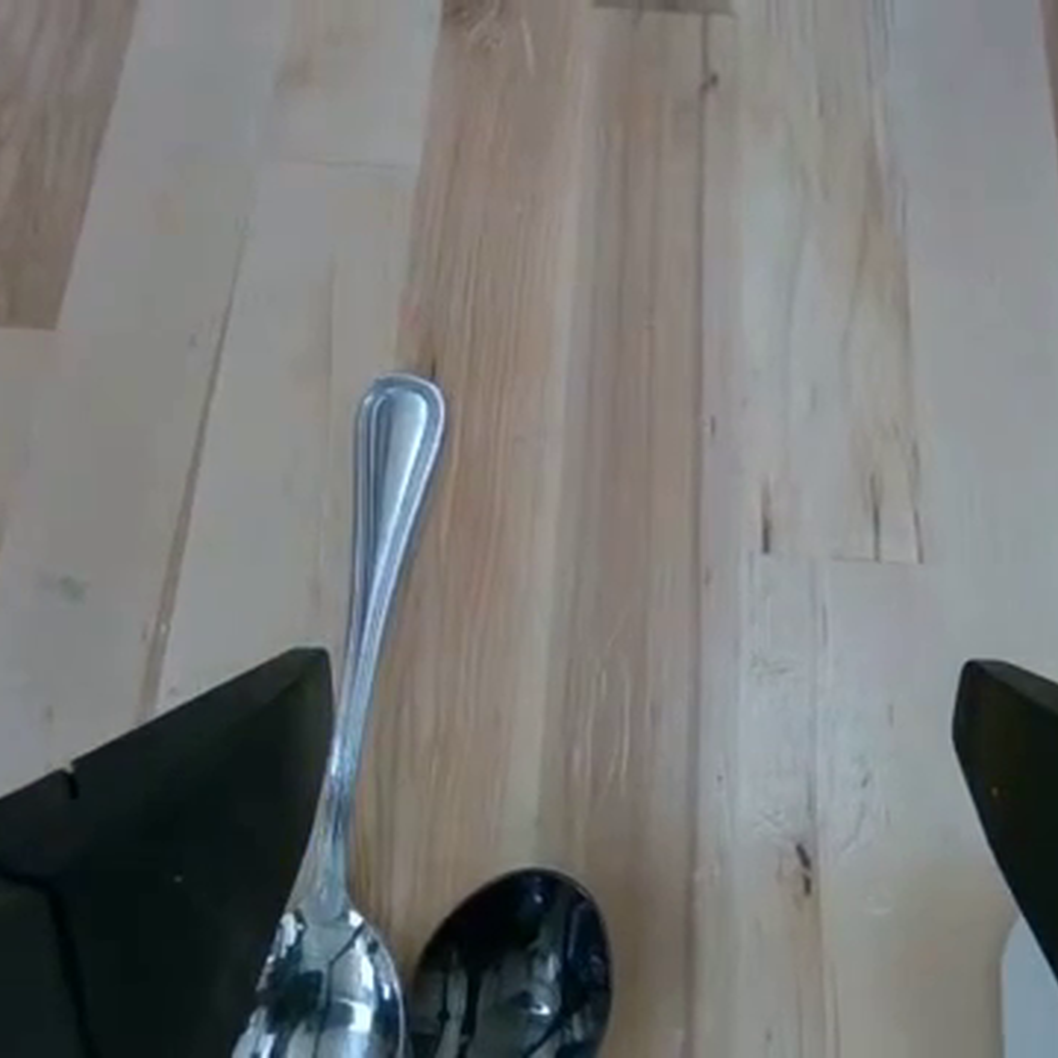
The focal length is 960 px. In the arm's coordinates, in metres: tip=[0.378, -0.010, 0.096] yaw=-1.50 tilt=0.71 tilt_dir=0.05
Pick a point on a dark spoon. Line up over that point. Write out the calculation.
Dark spoon: at (512, 965)
Spot straight below the gripper: (601, 786)
Error right in the picture ≈ -0.019 m
Error up in the picture ≈ -0.035 m
Picture right, in the arm's axes = (cos(yaw), sin(yaw)) = (cos(-1.50), sin(-1.50)) = (0.071, -0.997)
Picture up, in the arm's axes = (-sin(yaw), cos(yaw)) = (0.997, 0.071)
Move = error right × picture right + error up × picture up = -0.019 × (0.071, -0.997) + (-0.035) × (0.997, 0.071) = (-0.036, 0.016) m
Goal = tip + move = (0.378, -0.010) + (-0.036, 0.016) = (0.342, 0.006) m
Length of the move = √((-0.036)² + 0.016²) = 0.039 m
Lined up before the move (within 0.02 m)? 0.039 ≥ 0.02, so no
